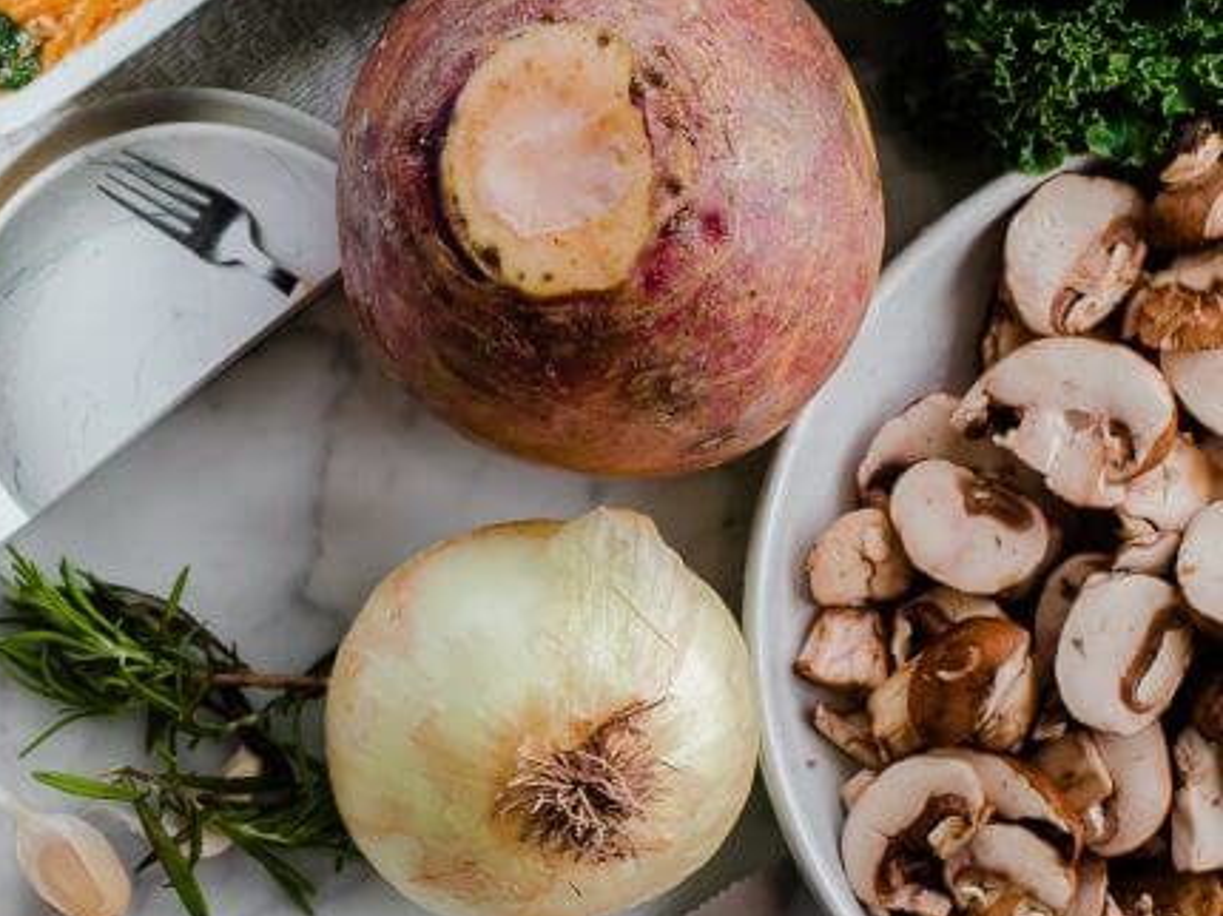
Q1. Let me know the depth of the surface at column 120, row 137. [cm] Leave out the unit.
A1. 64.9

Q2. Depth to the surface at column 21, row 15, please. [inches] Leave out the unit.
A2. 25.4

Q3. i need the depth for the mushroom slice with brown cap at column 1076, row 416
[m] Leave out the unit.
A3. 0.636

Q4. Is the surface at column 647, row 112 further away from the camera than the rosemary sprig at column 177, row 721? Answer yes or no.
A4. No

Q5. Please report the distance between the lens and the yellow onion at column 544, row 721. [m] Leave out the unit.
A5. 0.604

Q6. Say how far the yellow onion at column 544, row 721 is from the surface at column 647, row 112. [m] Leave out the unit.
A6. 0.124

